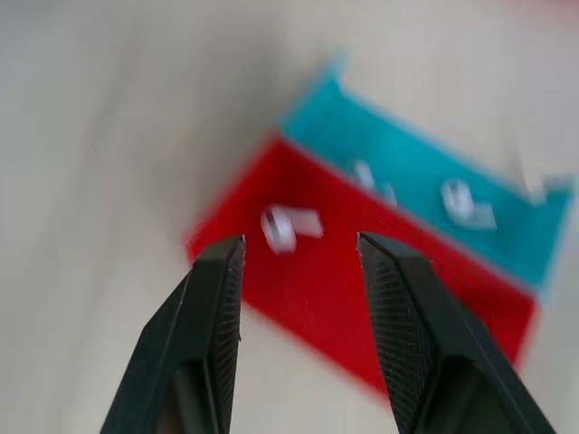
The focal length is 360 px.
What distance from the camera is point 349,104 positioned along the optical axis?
10.62 inches

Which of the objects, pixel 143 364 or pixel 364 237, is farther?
pixel 364 237

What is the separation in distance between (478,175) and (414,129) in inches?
2.25

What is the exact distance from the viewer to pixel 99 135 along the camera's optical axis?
253 mm

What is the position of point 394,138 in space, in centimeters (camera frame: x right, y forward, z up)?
(8.2, 26.4, 5.8)

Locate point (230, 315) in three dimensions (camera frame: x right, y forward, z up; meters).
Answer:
(-0.011, 0.073, -0.020)

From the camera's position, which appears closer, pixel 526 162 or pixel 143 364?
pixel 143 364

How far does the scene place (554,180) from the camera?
26.2 centimetres

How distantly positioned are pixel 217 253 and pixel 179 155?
0.184 m

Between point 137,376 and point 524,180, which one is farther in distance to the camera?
point 524,180

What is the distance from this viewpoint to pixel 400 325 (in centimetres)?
7.0

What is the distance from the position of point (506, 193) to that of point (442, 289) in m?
0.231

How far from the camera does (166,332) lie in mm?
62

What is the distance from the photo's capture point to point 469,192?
0.833ft

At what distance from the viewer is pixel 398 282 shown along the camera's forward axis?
0.072 meters

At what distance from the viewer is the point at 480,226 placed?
0.243 metres

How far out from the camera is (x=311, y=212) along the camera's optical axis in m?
0.219

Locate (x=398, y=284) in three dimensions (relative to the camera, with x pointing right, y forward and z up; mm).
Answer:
(23, 72, -14)

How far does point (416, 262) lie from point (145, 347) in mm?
55

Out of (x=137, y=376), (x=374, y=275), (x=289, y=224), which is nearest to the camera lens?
(x=137, y=376)

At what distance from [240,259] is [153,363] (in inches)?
1.49

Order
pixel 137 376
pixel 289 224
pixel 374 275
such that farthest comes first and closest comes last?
pixel 289 224, pixel 374 275, pixel 137 376

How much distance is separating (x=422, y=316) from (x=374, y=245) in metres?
0.029
